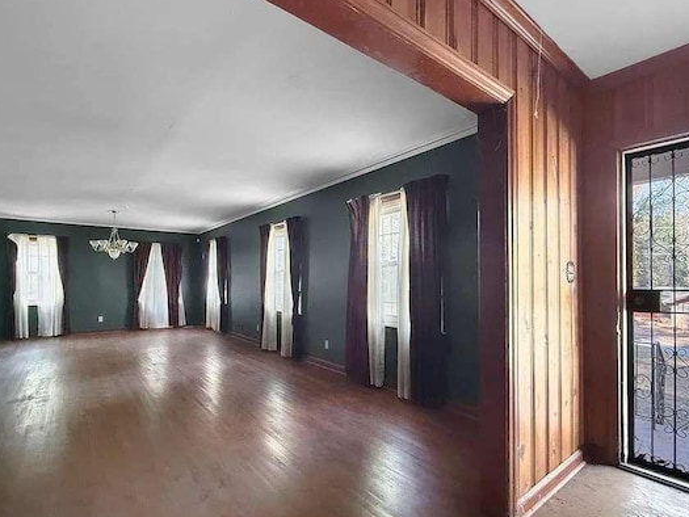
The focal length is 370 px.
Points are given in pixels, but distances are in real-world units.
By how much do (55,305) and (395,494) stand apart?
881cm

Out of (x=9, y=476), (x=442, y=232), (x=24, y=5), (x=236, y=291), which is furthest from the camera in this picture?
(x=236, y=291)

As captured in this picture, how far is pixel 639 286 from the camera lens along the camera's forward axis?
2397 millimetres

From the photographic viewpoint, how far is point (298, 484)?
2.11 metres

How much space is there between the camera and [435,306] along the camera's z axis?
141 inches

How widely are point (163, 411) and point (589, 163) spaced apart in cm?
390

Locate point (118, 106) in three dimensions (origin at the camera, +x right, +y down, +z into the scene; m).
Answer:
(-1.72, -1.14, 2.81)

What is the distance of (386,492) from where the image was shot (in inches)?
81.1

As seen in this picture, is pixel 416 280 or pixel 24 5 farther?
pixel 416 280

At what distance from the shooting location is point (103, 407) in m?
3.38

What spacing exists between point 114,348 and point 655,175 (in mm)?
7545

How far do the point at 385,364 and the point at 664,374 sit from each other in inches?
94.9

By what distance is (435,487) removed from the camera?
2129mm

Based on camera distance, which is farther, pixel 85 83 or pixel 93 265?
pixel 93 265

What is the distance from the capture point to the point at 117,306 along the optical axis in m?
8.82

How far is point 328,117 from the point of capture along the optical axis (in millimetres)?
3095

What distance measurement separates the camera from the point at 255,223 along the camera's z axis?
283 inches

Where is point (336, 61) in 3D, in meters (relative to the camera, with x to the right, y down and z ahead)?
(-0.05, -1.18, 2.30)

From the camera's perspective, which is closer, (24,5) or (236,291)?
(24,5)

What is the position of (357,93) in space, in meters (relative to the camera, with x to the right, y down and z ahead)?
(0.09, -1.16, 2.71)

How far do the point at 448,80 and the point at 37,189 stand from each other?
19.8ft

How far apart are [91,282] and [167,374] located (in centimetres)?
543

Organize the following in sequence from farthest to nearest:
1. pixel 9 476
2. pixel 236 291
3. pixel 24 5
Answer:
1. pixel 236 291
2. pixel 9 476
3. pixel 24 5
